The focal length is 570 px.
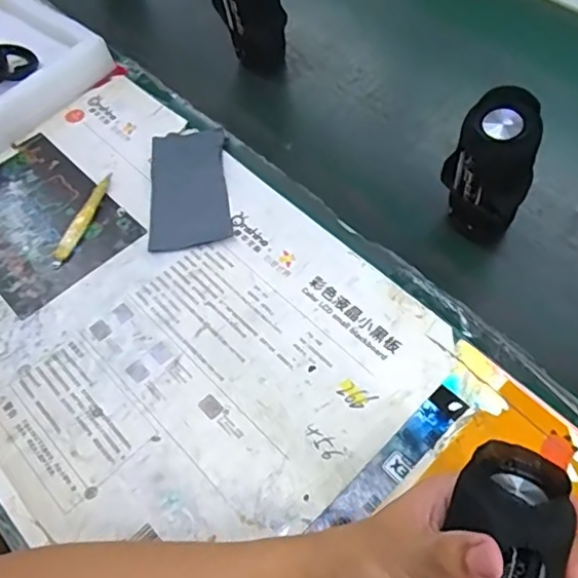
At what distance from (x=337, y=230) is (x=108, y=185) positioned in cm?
25.4

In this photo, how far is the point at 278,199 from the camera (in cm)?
60.6

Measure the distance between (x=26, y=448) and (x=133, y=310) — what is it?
146 mm

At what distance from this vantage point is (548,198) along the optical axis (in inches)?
23.66

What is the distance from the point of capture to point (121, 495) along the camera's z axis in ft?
1.526

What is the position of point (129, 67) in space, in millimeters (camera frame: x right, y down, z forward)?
(-202, -284, 738)

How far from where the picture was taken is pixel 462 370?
49.2 cm

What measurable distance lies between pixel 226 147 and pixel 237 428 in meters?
0.320

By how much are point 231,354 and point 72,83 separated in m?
0.432

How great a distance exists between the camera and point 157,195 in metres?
0.612

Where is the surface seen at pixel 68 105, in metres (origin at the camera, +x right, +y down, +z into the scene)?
(-0.264, -0.222, 0.701)

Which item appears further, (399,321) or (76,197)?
(76,197)

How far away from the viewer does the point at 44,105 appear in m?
0.703

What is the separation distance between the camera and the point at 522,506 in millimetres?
297

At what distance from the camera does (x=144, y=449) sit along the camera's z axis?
480 mm

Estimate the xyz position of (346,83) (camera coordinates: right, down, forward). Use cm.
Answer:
(7.4, -26.0, 71.6)

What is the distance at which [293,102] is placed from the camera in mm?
711

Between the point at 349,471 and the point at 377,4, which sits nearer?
the point at 349,471

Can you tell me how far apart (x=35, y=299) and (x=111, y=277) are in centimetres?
7.3

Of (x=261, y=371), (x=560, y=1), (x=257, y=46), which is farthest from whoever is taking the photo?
(x=560, y=1)

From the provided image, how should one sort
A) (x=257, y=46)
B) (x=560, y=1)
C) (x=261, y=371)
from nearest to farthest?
(x=261, y=371), (x=257, y=46), (x=560, y=1)

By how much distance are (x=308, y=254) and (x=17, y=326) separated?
0.282 m
